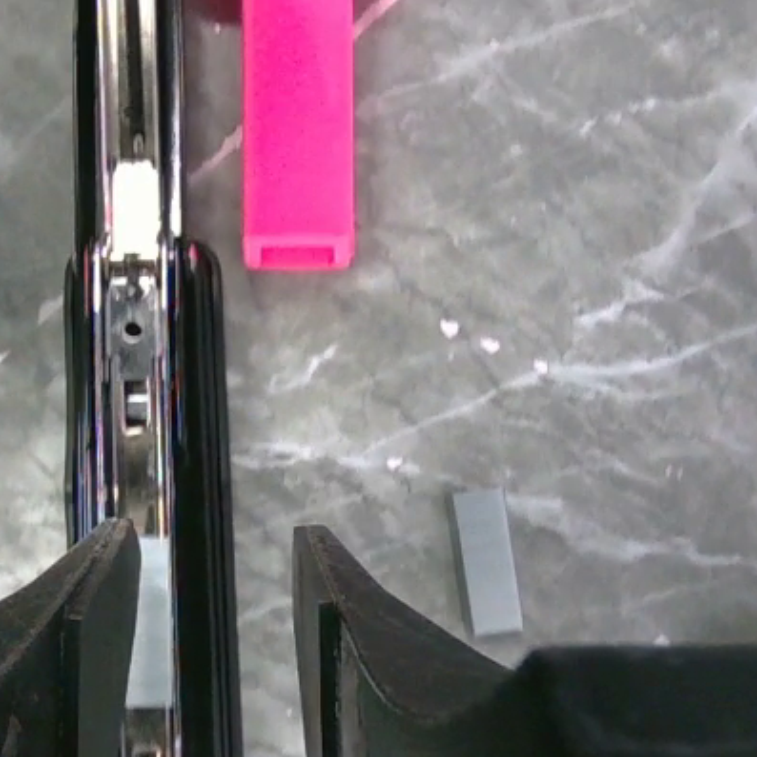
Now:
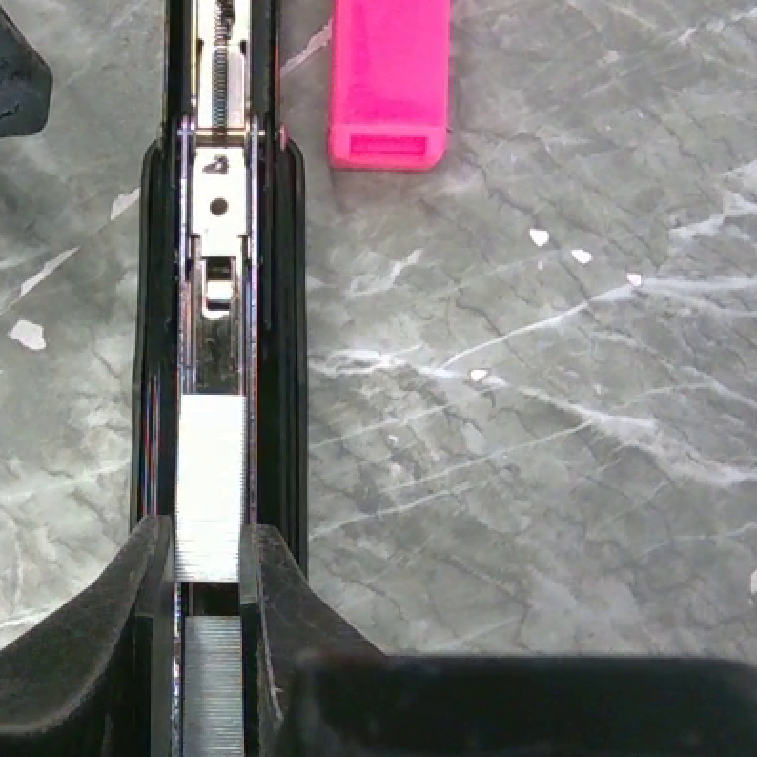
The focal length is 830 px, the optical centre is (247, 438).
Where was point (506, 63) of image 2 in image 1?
[414, 160]
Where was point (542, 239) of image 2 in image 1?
[452, 330]
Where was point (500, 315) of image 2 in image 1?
[414, 405]
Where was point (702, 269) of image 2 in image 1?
[605, 355]
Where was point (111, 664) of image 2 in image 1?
on the gripper
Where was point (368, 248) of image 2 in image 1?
[287, 345]
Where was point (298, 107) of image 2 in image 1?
[215, 209]
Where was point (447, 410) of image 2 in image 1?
[365, 498]
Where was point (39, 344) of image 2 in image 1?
out of view
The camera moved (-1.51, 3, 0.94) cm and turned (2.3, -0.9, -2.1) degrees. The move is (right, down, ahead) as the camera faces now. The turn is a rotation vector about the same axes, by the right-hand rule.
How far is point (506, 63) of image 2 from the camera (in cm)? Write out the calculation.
In image 1: (414, 160)
Lens distortion: small
Corrected for the turn = (414, 160) rotated by (-2.3, 0.9, 2.1) degrees = (435, 202)
Parallax in y = 202 − 63 = 139 px
Pixels from centre = 202 − 438 = -236 px
Depth = (focal length × move down − pixels from centre × move ahead) / parallax = (830 × 3 − (-236) × 0.94) / 139 = (2490 − (-221.84)) / 139 = 2711.84 / 139 = 19.5 cm
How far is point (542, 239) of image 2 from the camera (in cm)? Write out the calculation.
In image 1: (452, 330)
Lens distortion: small
Corrected for the turn = (452, 330) rotated by (-2.3, 0.9, 2.1) degrees = (468, 371)
Parallax in y = 371 − 239 = 132 px
Pixels from centre = 371 − 438 = -67 px
Depth = (focal length × move down − pixels from centre × move ahead) / parallax = (830 × 3 − (-67) × 0.94) / 132 = (2490 − (-62.98)) / 132 = 2552.98 / 132 = 19.3 cm
